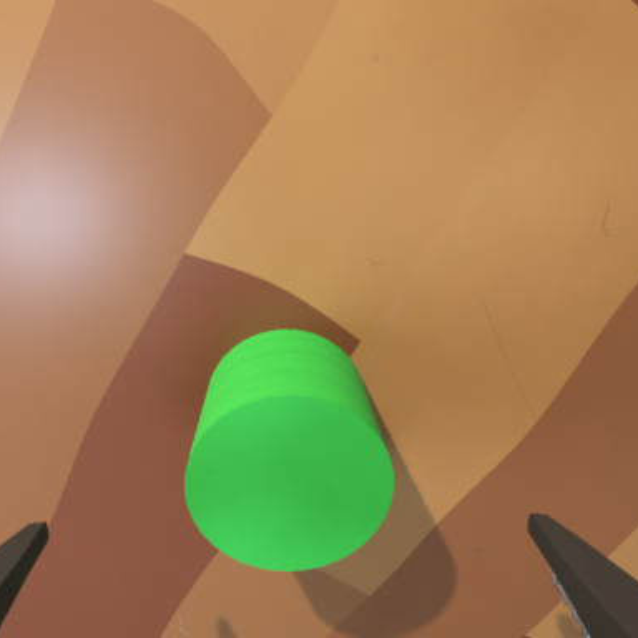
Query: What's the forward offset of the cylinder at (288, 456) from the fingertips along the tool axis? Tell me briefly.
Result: 0.5 centimeters or so.
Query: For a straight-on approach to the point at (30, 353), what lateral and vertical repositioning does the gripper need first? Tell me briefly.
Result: 7.3 centimeters left and 2.3 centimeters up, roughly.
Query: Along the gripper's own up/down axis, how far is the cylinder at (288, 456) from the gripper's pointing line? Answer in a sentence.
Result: Nudge it 1.4 centimeters up.
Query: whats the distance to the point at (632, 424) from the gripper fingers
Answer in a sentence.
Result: I estimate 11.6 centimeters.
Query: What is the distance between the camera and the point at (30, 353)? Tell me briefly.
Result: Close to 14.6 centimeters.
